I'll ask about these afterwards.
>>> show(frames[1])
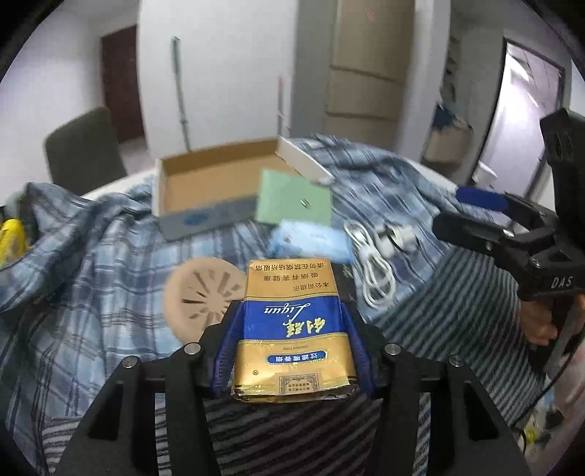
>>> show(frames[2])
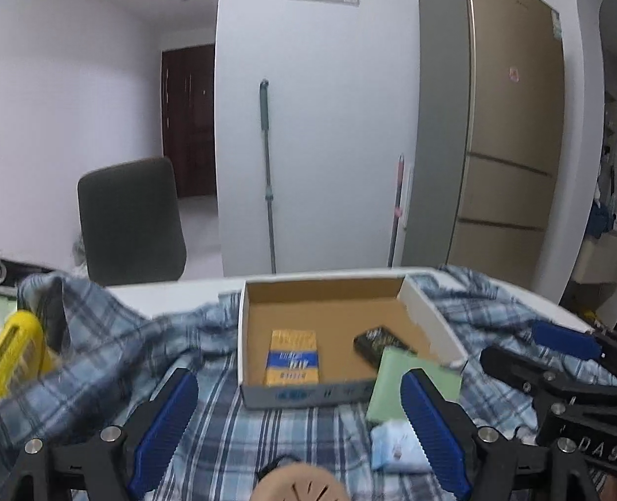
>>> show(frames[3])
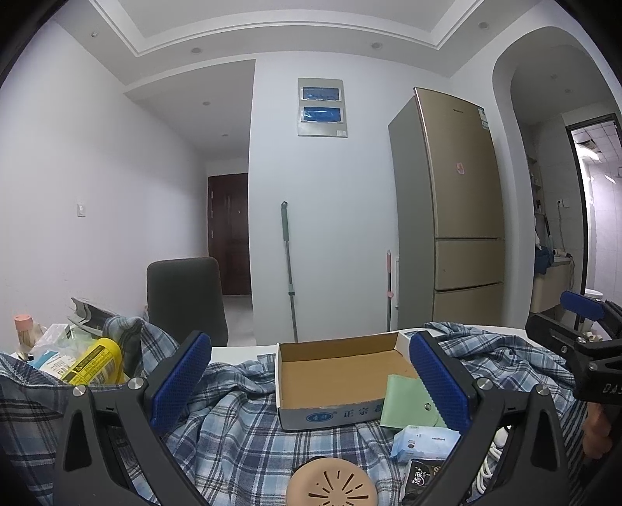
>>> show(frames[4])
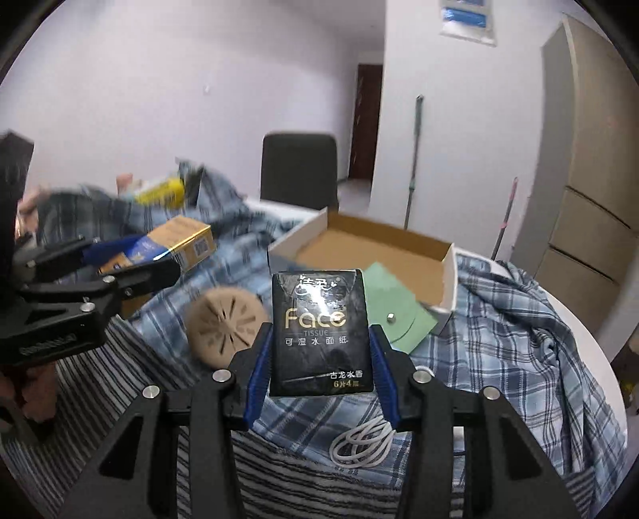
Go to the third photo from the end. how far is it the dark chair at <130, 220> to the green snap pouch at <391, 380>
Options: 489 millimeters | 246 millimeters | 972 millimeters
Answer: 972 millimeters
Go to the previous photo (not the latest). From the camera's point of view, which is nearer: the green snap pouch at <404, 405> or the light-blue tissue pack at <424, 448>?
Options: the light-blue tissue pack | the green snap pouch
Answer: the light-blue tissue pack
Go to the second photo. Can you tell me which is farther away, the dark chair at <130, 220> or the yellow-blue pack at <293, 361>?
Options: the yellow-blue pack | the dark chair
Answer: the dark chair
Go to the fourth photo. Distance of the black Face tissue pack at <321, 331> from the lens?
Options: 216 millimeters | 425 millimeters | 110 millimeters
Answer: 110 millimeters
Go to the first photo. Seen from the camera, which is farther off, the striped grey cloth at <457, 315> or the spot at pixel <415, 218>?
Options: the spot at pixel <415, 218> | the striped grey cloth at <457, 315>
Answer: the spot at pixel <415, 218>
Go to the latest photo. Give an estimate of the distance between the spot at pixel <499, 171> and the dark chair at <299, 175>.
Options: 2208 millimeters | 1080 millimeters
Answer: 1080 millimeters
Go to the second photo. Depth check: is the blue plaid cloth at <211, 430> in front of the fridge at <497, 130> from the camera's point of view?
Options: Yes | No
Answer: Yes
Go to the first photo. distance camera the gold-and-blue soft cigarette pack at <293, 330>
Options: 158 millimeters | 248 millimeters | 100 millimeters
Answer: 100 millimeters
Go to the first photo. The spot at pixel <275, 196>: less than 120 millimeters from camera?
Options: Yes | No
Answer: No
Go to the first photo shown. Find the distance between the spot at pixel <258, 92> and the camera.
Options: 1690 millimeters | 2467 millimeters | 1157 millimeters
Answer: 1157 millimeters
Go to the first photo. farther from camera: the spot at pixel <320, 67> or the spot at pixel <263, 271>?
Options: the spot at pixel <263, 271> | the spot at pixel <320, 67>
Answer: the spot at pixel <320, 67>
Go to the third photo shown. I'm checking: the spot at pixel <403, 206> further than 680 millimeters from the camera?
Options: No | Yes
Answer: Yes
